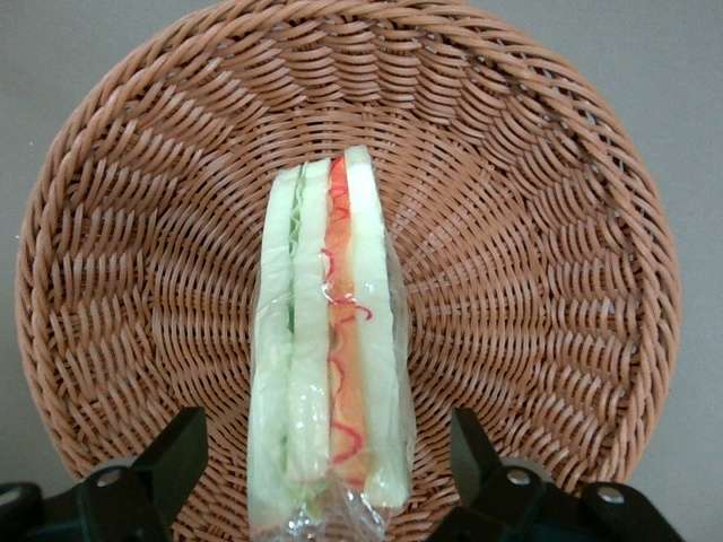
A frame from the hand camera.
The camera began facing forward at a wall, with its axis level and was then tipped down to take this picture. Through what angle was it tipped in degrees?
81
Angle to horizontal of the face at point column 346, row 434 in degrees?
34
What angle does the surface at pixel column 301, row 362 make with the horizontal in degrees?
44
